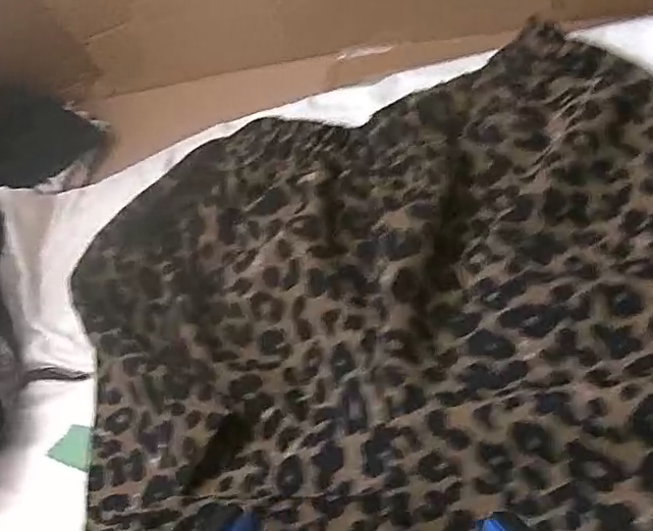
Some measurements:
- Give me the difference in range between the spot at <173, 305> and the spot at <563, 246>, the first being farther. [centimetres] Digits only.
= 9.7
- Less than 20 cm from the camera: is that where the spot at <639, 412> is?
= No
- Which is closer to the camera if you compare the spot at <16, 315> and the spot at <631, 410>?
= spot at <631, 410>
